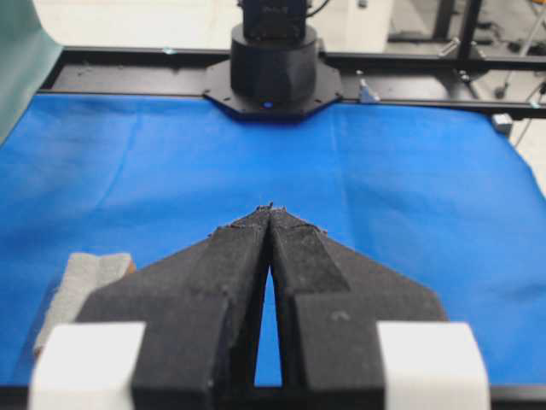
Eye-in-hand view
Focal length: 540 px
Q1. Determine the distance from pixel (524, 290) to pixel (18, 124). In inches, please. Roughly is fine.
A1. roughly 30in

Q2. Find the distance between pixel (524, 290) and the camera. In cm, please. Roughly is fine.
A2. roughly 9cm

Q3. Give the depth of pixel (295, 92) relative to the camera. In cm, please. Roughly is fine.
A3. roughly 76cm

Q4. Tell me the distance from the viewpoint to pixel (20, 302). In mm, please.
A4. roughly 92mm

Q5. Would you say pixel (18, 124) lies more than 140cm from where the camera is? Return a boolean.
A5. false

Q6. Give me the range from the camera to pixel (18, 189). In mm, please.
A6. roughly 606mm

